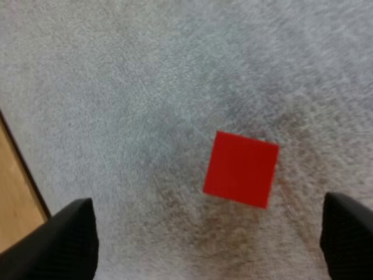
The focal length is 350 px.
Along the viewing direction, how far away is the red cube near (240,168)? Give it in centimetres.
Close to 21.1 centimetres.

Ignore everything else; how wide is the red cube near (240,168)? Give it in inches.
Something like 1.5 inches.

